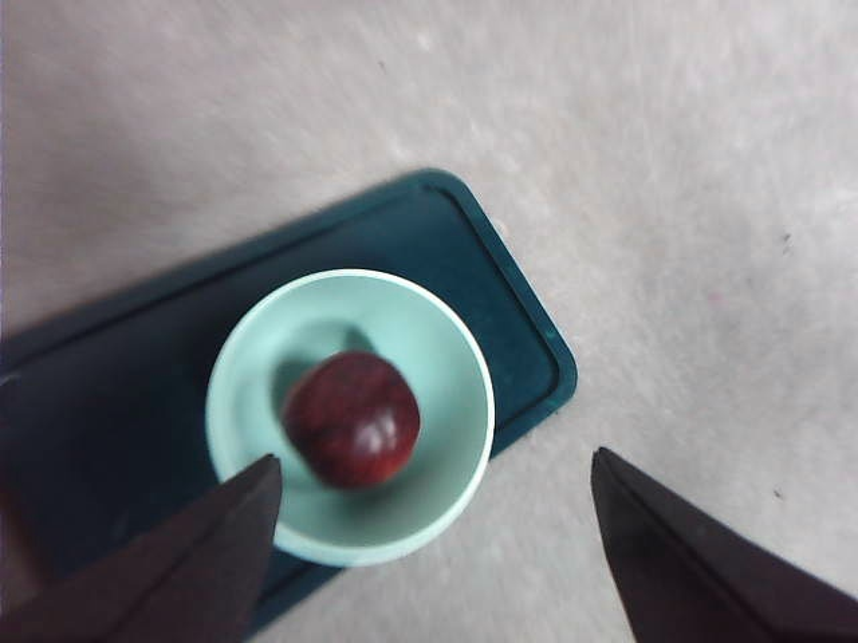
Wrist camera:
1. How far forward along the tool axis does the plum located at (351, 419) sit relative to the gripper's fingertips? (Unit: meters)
0.123 metres
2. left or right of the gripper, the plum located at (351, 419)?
Left
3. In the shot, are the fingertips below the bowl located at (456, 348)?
Yes
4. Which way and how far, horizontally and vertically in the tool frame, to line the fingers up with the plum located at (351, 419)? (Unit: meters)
0.038 metres left, 0.059 metres down
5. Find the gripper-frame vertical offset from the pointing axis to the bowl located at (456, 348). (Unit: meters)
0.044 metres down
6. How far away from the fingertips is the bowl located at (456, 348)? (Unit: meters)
0.171 metres
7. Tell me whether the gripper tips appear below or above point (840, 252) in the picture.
Below
